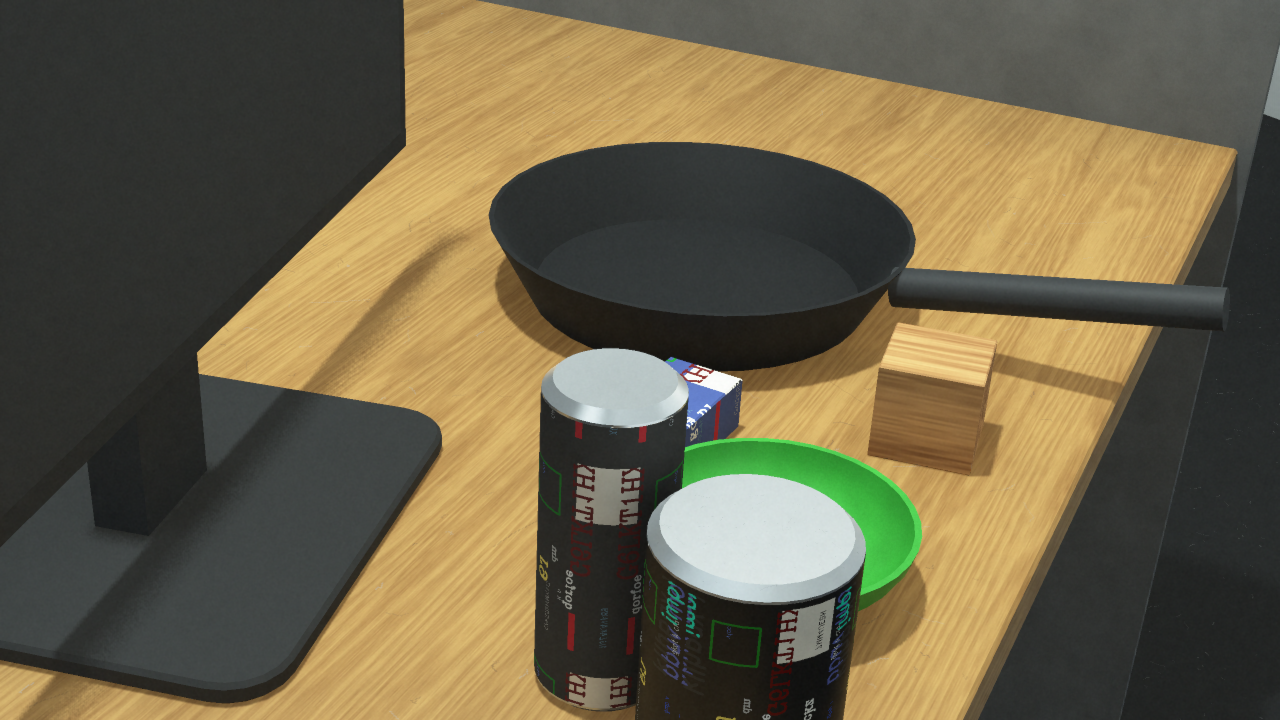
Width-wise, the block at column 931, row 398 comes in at 2.0 in.
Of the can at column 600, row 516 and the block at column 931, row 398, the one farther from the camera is the block.
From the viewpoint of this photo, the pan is 39.9 in away.
